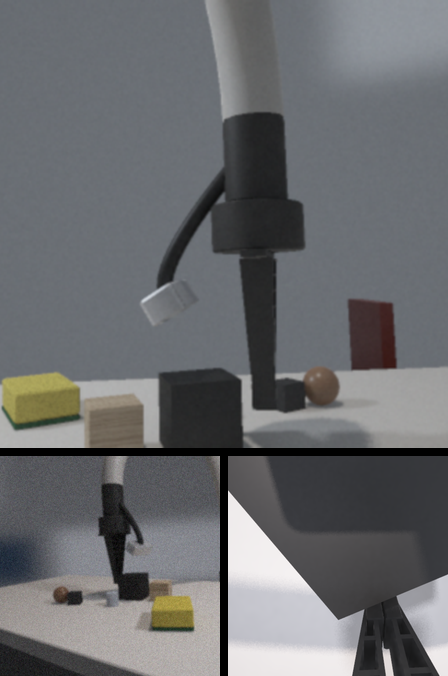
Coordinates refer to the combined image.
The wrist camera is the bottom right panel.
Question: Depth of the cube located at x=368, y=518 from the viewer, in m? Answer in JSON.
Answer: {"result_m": 0.049}

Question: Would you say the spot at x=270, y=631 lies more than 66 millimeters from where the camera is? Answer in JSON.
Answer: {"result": true}

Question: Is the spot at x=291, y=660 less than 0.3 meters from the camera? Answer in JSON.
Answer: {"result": true}

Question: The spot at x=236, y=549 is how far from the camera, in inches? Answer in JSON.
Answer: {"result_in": 4.9}

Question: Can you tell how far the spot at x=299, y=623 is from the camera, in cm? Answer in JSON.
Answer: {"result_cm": 15.3}

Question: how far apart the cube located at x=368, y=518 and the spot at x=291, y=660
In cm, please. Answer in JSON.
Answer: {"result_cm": 16.7}

